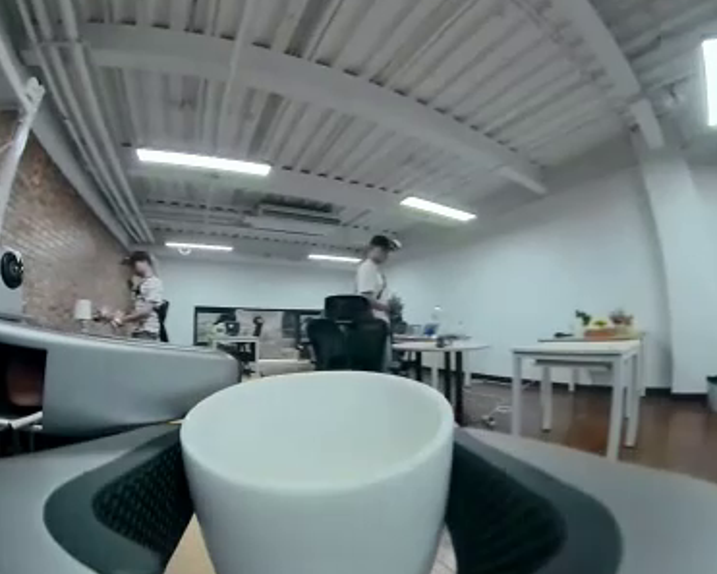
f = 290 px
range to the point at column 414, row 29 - 60in
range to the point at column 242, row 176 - 115in
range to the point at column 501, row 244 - 151in
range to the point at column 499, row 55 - 67in
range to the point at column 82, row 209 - 85in
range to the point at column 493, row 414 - 101in
